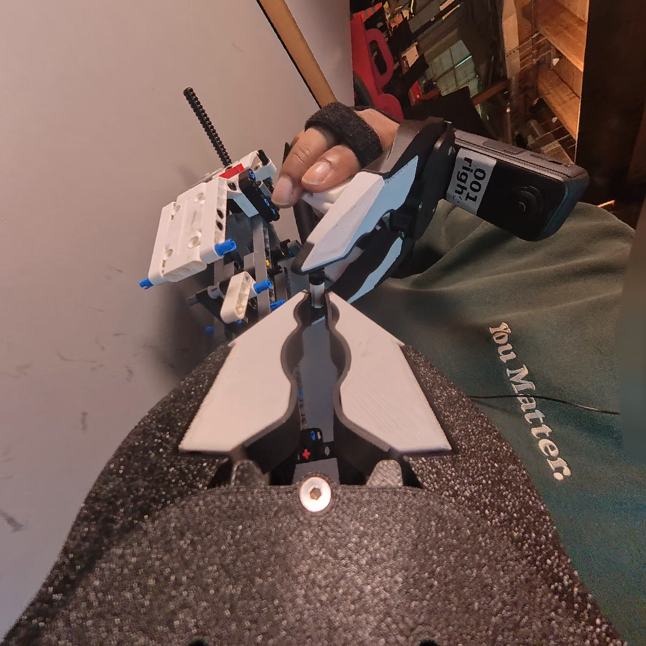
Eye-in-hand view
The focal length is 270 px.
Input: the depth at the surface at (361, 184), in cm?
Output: 13.6 centimeters
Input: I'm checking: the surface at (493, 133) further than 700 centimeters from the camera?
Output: No
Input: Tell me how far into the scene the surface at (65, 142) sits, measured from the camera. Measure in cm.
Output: 15.0 centimeters
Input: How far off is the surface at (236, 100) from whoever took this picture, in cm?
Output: 29.5 centimeters
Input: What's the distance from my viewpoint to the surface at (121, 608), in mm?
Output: 39 millimeters
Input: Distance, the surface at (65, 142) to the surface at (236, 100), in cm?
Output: 20.9 centimeters
